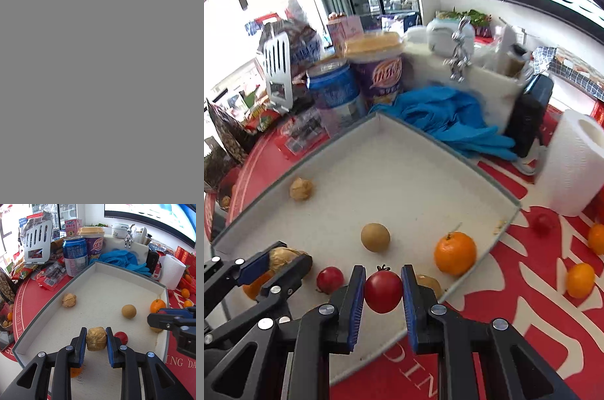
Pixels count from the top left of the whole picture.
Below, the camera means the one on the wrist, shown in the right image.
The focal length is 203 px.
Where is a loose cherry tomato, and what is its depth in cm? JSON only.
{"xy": [542, 223], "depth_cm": 15.7}
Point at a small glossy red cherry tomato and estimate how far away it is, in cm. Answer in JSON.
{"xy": [383, 291], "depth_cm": 10.5}
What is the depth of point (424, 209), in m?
0.200
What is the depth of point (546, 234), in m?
0.165
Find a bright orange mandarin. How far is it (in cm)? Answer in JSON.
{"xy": [454, 253], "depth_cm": 14.3}
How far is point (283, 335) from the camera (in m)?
0.065
